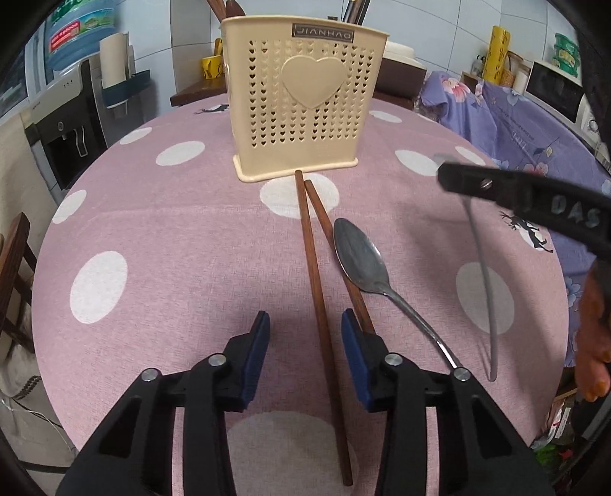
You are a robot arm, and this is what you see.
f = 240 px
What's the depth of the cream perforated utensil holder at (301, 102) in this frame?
166 millimeters
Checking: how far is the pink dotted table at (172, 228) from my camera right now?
171 millimeters
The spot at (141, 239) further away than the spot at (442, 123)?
no
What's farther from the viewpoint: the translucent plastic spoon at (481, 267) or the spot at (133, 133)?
the spot at (133, 133)
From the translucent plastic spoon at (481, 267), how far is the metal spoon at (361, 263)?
124 millimeters
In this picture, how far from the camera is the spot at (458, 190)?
110 millimeters
